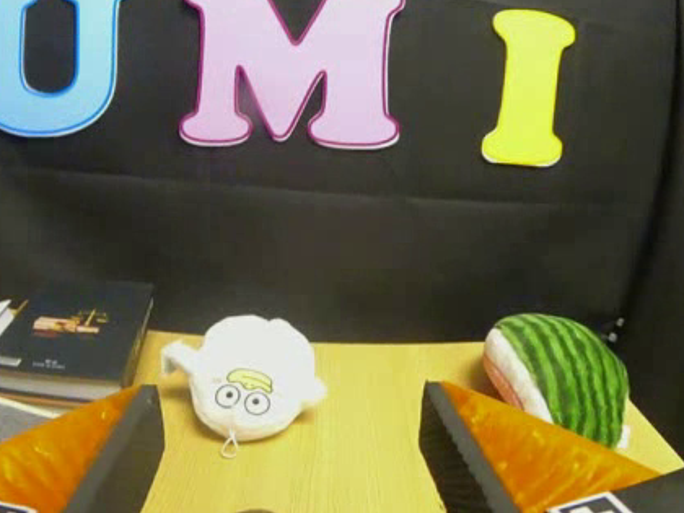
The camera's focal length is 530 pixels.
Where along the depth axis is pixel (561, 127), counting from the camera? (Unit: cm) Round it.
approx. 89 cm
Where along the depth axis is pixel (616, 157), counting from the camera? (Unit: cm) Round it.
approx. 94 cm
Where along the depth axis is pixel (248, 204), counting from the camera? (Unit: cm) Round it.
approx. 85 cm
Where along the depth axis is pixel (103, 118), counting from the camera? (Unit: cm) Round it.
approx. 77 cm
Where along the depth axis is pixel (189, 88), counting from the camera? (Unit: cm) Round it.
approx. 77 cm
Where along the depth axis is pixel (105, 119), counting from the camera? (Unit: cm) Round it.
approx. 77 cm
